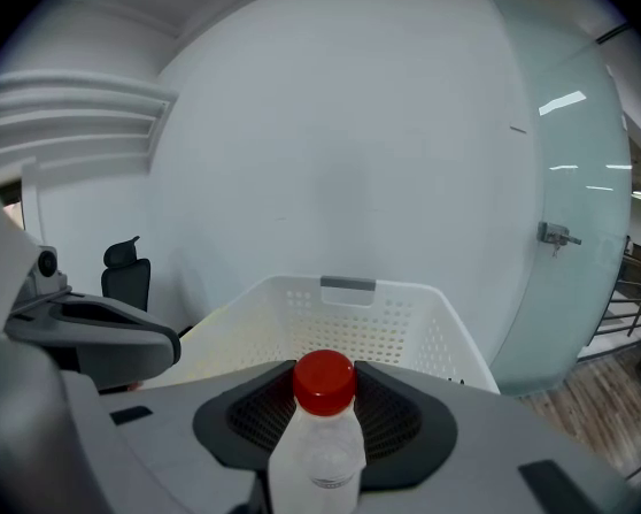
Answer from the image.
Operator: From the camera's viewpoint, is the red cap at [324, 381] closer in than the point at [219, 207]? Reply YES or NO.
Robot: YES
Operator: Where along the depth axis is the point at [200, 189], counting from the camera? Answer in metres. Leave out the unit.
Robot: 0.911
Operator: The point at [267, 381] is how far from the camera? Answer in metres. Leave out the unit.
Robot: 0.073
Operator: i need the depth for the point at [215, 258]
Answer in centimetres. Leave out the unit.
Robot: 101.7
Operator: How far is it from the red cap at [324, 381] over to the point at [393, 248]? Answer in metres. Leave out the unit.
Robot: 0.671
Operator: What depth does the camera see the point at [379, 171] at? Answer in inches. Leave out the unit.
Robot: 24.4
